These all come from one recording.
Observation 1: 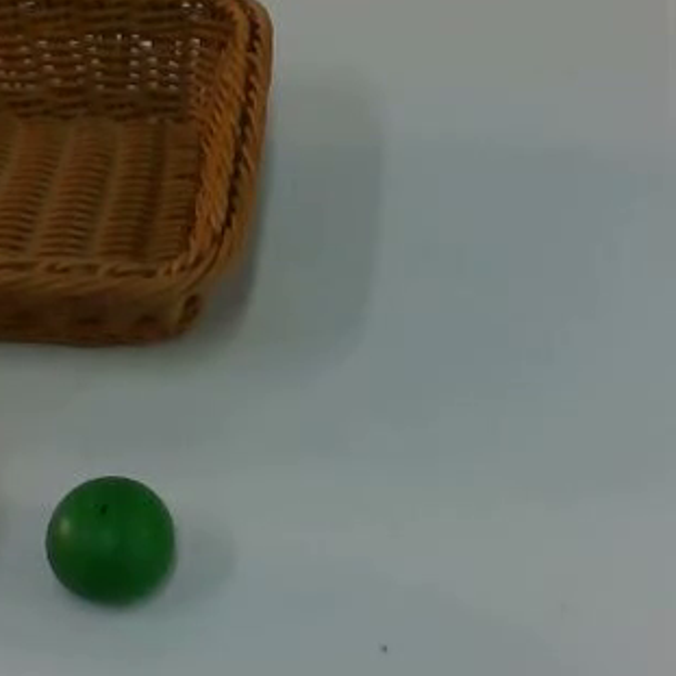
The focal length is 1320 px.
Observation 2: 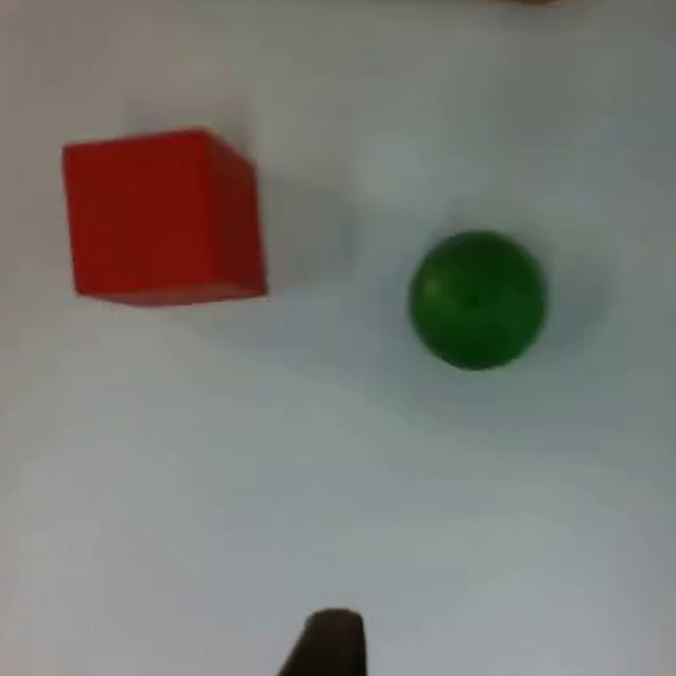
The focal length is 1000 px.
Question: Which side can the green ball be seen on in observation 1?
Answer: Left

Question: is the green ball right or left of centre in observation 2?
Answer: Right

